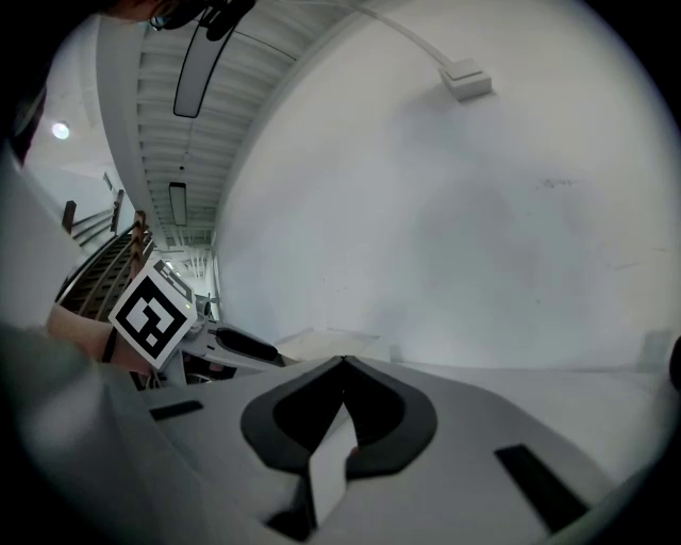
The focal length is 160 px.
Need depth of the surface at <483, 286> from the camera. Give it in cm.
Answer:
22.9 cm
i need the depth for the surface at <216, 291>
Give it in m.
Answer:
2.837 m
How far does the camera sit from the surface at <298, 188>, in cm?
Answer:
57.0 cm
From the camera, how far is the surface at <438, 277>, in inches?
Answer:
11.2 in
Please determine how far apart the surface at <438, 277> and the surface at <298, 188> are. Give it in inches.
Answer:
22.4 in
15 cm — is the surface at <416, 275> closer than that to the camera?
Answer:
no
